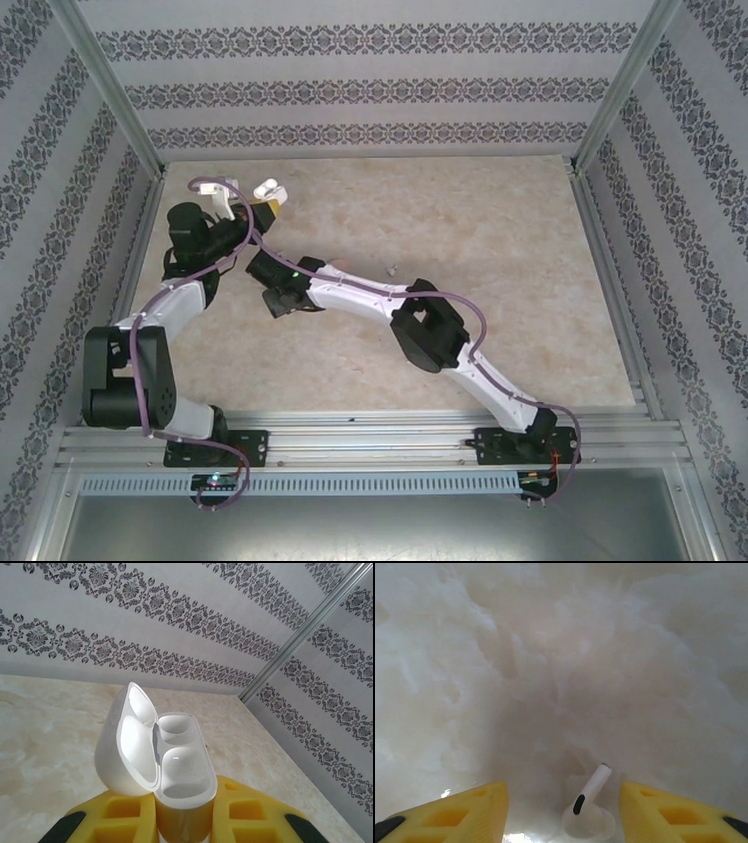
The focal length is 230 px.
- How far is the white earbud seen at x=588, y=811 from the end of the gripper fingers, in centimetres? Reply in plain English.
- It's 2.1 cm.
